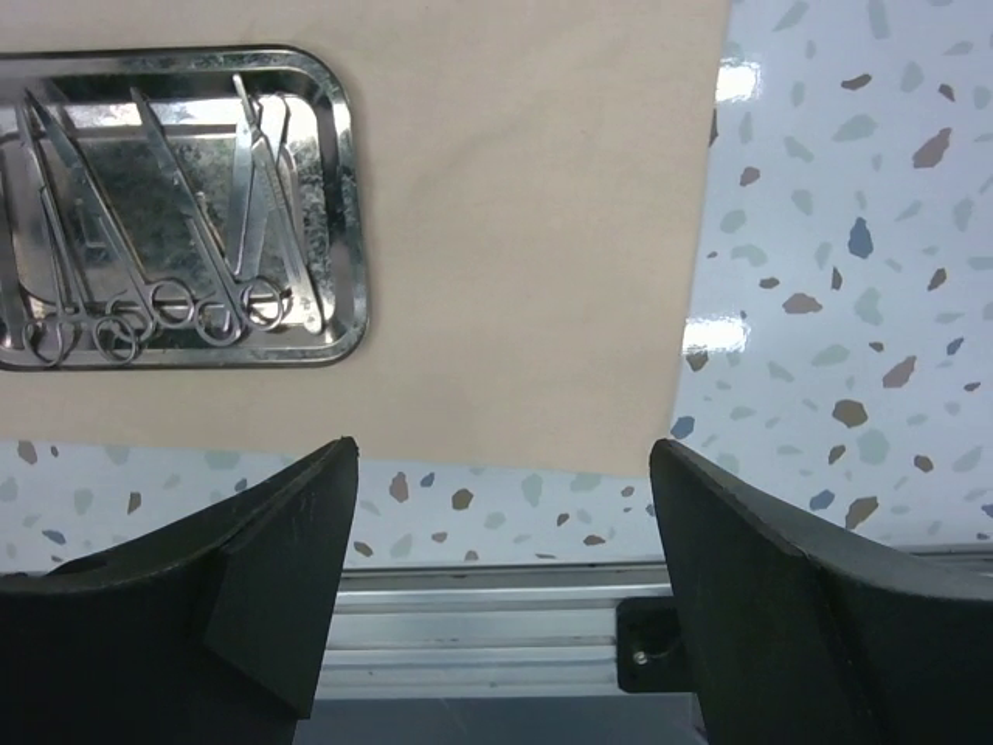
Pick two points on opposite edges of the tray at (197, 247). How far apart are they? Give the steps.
Physical span ~ 16.5 cm
Edges: (179, 51), (184, 366)
Apparent span = sqrt((184 - 179)**2 + (366 - 51)**2) = 315 px
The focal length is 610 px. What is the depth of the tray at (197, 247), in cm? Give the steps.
Distance from the camera = focal length * physical span / apparent span = 610 * 16.5 / 315 = 32.0 cm
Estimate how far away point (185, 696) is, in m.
0.071
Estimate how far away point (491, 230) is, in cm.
32.6
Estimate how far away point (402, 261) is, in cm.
33.2
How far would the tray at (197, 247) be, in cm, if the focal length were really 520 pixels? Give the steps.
Distance from the camera = focal length * physical span / apparent span = 520 * 16.5 / 315 = 27.2 cm
